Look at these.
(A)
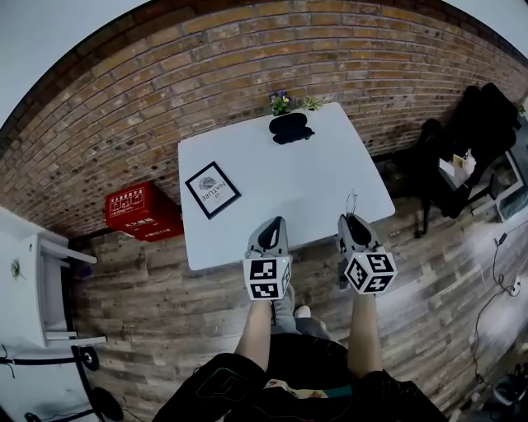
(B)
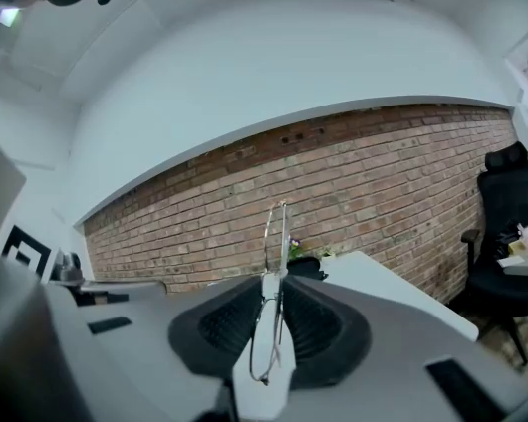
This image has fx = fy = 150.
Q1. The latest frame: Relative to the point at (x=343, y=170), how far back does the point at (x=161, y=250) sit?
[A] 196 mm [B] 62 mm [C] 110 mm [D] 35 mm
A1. [A] 196 mm

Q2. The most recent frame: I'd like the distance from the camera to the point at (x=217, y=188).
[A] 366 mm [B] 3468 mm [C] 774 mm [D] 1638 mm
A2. [C] 774 mm

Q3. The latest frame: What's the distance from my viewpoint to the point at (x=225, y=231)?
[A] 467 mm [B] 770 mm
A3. [B] 770 mm

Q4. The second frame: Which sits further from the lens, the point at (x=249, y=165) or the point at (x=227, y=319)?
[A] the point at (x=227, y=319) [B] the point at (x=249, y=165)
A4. [B] the point at (x=249, y=165)

